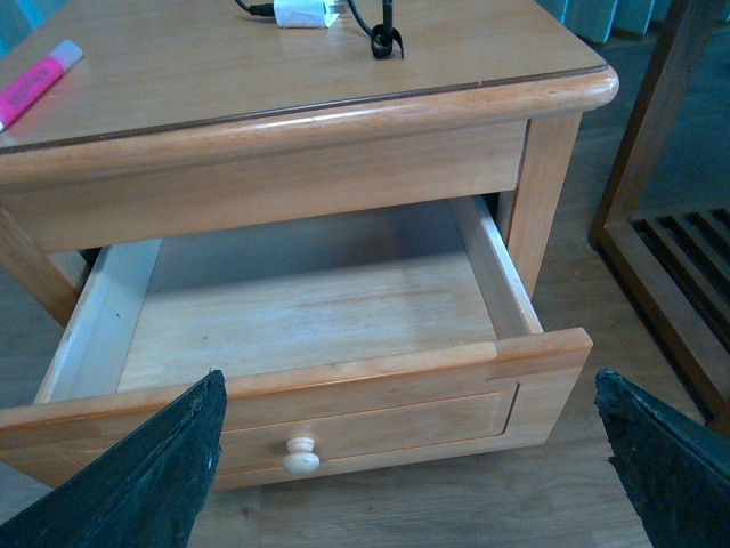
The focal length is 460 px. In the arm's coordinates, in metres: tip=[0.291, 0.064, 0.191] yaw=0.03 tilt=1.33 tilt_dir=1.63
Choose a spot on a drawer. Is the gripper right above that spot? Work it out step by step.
Drawer: pixel (376, 389)
Spot straight below the gripper: (412, 467)
Error right in the picture ~ -0.020 m
Error up in the picture ~ 0.094 m
Picture right, in the arm's axes = (cos(yaw), sin(yaw)) = (cos(0.03), sin(0.03)) = (1.000, 0.030)
Picture up, in the arm's axes = (-sin(yaw), cos(yaw)) = (-0.030, 1.000)
Move = error right * picture right + error up * picture up = -0.020 * (1.000, 0.030) + 0.094 * (-0.030, 1.000) = (-0.023, 0.093) m
New position = tip + move = (0.291, 0.064) + (-0.023, 0.093) = (0.268, 0.157) m
Distance to move = sqrt((-0.023)**2 + 0.093**2) = 0.096 m
Lined up (within 0.02 m)? 0.096 >= 0.02, so no
